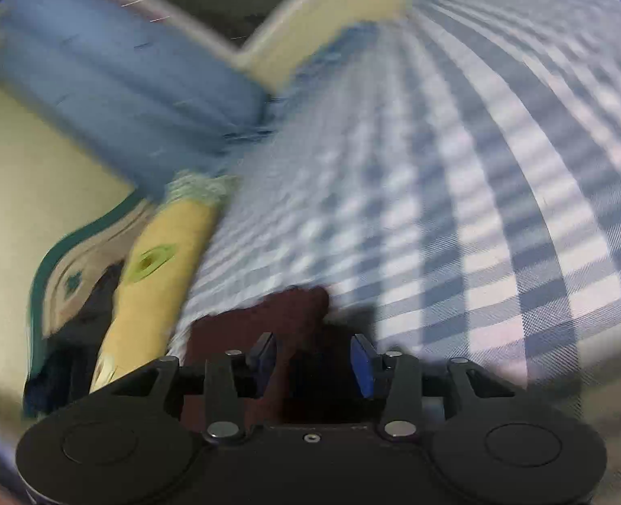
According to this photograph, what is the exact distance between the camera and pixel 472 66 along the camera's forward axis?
0.271 m

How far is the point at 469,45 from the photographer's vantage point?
302 millimetres

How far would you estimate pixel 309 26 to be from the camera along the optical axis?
872mm

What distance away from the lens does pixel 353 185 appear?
33.2cm

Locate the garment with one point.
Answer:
(292, 309)

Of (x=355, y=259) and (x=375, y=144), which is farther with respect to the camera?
(x=375, y=144)

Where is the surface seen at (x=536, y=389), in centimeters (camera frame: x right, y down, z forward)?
(10.0, 5.8, 9.4)

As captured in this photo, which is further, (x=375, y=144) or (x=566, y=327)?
(x=375, y=144)

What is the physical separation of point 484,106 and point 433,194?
0.111m

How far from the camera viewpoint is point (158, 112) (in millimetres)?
1095

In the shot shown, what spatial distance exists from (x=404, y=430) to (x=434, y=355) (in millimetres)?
108

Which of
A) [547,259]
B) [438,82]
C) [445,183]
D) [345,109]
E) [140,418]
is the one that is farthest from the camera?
[345,109]

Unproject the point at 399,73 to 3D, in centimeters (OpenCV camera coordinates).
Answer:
(14.9, -30.5, 43.1)

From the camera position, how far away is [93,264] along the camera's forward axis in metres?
1.164

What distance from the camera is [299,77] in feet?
3.141

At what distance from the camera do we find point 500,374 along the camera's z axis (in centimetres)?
11.2

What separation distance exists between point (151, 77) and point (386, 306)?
1.202 metres
